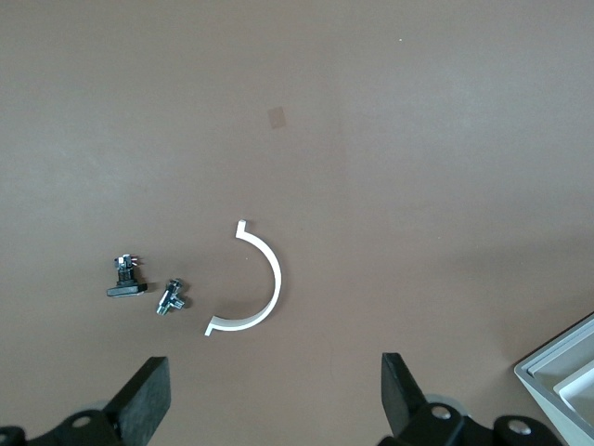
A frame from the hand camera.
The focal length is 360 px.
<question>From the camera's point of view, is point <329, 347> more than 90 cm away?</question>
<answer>No.</answer>
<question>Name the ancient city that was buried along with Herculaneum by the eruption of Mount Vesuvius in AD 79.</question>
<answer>Pompeii</answer>
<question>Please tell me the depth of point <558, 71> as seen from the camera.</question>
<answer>About 53.4 cm.</answer>
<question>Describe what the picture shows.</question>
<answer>A plain brownish surface holds a white curved piece and two small dark parts, with black gripper fingers at the bottom edge and part of a pale container at the lower right.</answer>
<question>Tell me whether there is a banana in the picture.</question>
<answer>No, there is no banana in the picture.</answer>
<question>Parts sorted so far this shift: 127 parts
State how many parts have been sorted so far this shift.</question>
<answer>127 parts have been sorted so far this shift.</answer>
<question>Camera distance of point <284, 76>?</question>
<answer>About 54.3 cm.</answer>
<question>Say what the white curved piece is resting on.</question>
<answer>The white curved piece is resting on a plain brownish surface.</answer>
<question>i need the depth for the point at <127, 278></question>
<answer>About 57.5 cm.</answer>
